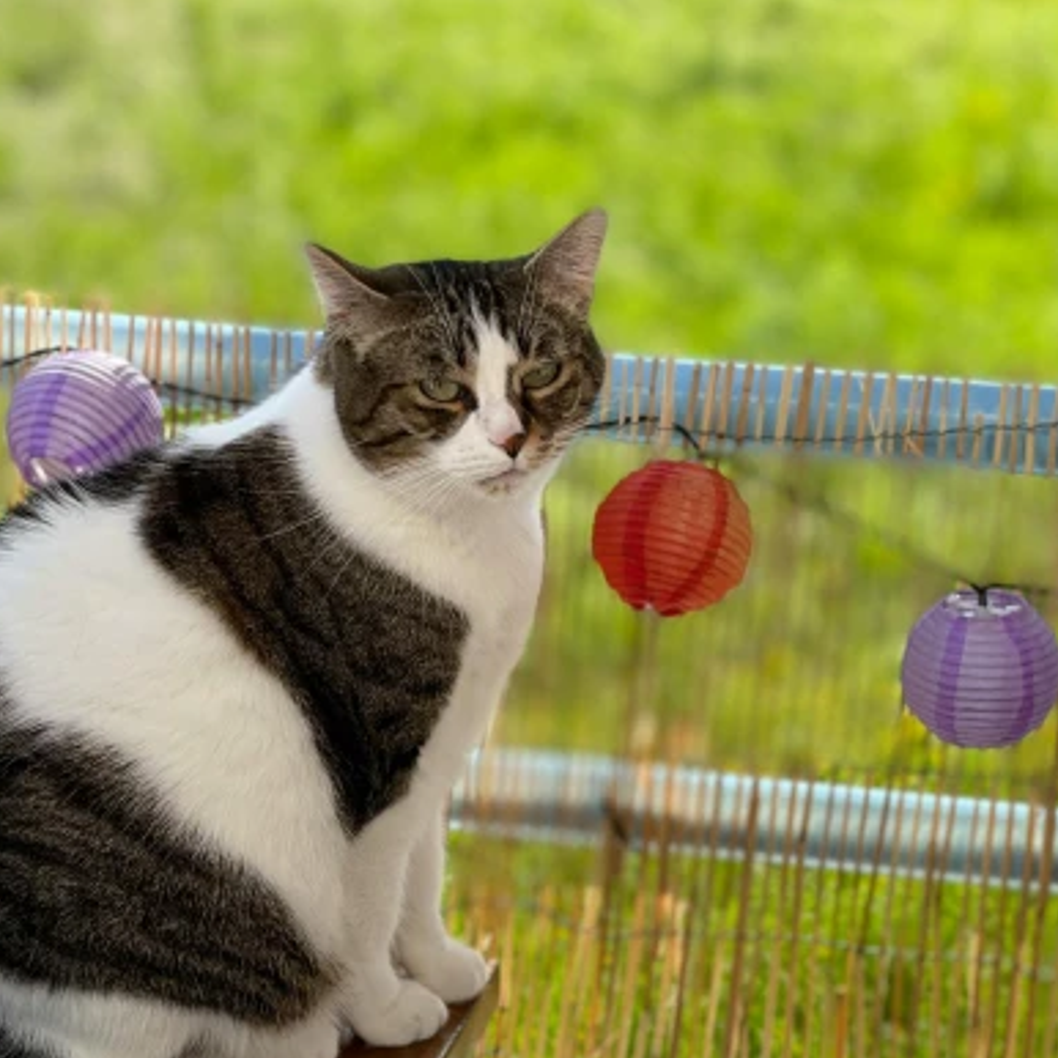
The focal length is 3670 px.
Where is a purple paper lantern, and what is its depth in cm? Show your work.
Pixel: (982, 670)
Edges: (919, 719), (1045, 620)
Apparent span = √((1045 − 919)² + (719 − 620)²) = 160 px
Actual span ≈ 7.2 cm
Distance from the camera = focal length × actual span / apparent span = 3670 × 7.2 / 160 = 165.2 cm
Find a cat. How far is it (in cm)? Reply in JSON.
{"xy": [234, 705], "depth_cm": 154.7}
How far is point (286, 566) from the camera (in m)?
1.575
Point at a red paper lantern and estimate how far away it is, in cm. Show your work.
Pixel: (672, 538)
Edges: (601, 566), (746, 511)
Apparent span = √((746 − 601)² + (566 − 511)²) = 155 px
Actual span ≈ 7.0 cm
Distance from the camera = focal length × actual span / apparent span = 3670 × 7.0 / 155 = 165.7 cm
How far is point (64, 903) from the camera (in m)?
1.519
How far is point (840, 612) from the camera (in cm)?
186.1
